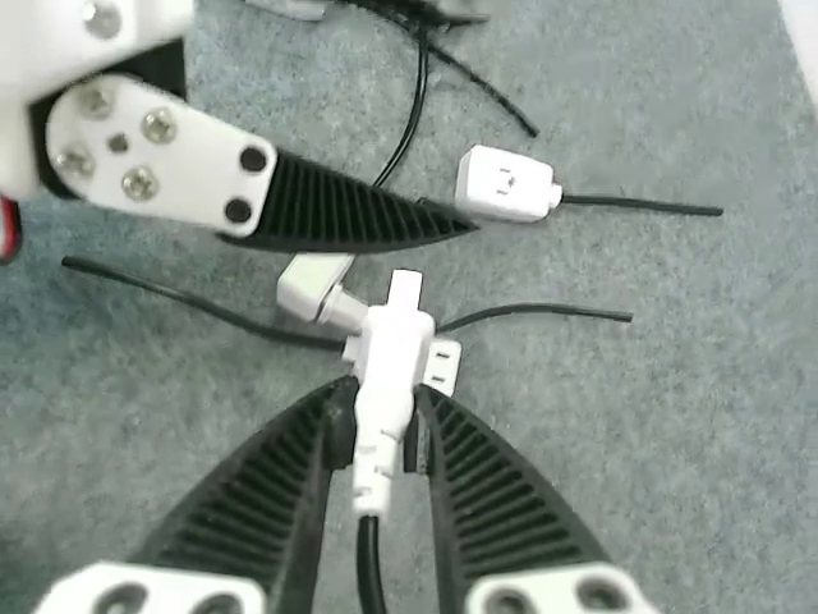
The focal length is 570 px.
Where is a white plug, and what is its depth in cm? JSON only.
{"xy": [506, 186], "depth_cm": 30.6}
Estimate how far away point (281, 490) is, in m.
0.09
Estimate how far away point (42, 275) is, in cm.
25.2
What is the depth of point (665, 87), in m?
0.37
